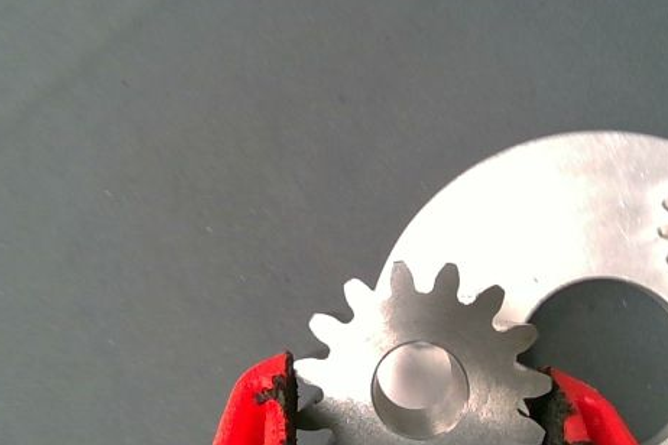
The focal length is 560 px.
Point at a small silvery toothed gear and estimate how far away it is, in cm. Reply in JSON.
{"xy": [427, 389], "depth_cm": 9.5}
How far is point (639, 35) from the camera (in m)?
0.17
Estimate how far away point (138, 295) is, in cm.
17.6
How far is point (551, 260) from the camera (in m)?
0.16
